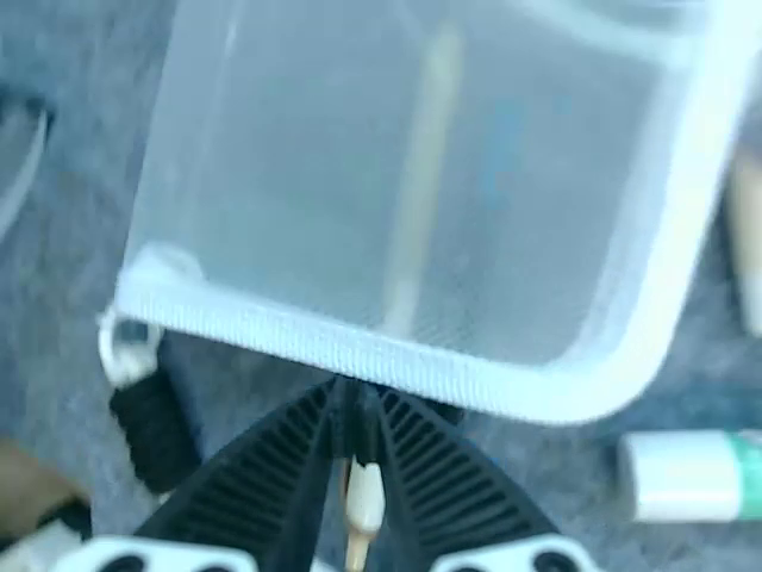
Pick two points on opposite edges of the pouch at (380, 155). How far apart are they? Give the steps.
Physical size ≈ 15.3 cm
Edges: (156, 107), (706, 226)
Apparent size = √((706 − 156)² + (226 − 107)²) = 563 px
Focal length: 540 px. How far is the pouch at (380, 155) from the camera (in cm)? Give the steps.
Depth = focal length × physical size ÷ apparent size = 540 × 15.3 ÷ 563 = 14.7 cm
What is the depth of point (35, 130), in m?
0.166
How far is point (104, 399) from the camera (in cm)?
16.5
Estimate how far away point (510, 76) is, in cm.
14.1
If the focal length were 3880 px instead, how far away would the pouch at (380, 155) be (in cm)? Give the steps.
Depth = focal length × physical size ÷ apparent size = 3880 × 15.3 ÷ 563 = 105.4 cm
